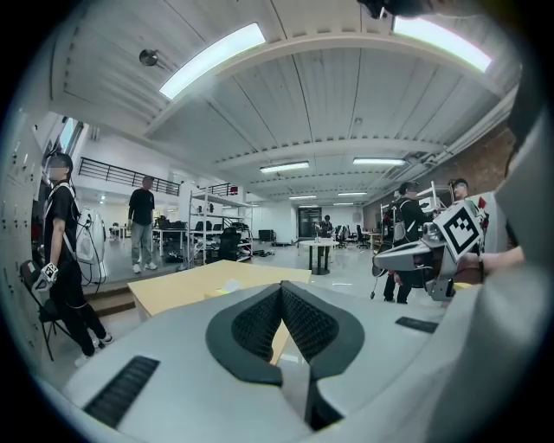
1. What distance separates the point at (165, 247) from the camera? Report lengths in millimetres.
Roughly 3656 millimetres from the viewpoint.
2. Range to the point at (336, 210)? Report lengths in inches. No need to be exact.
Estimated at 224 inches.
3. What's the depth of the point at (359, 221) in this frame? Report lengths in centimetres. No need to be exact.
542 centimetres or so.
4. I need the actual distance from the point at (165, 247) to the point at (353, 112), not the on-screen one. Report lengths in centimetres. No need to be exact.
Looks like 601 centimetres.
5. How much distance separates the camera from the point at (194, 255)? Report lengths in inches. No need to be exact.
It's 100 inches away.
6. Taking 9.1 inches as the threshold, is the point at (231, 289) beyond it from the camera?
Yes.
